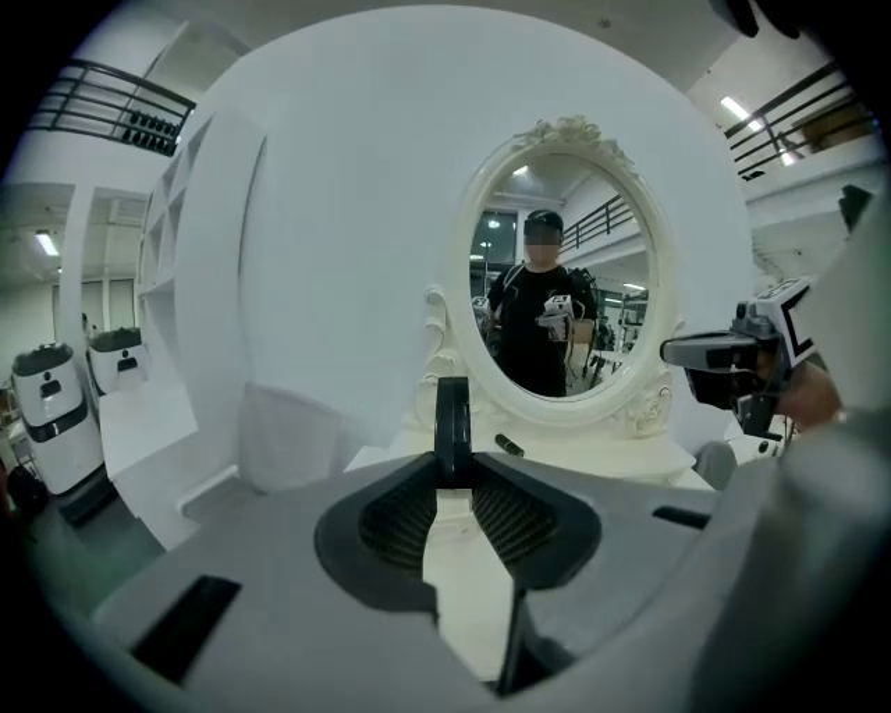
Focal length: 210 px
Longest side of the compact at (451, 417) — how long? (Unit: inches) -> 2.5
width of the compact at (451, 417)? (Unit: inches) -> 0.8
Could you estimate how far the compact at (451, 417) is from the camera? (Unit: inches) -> 4.6
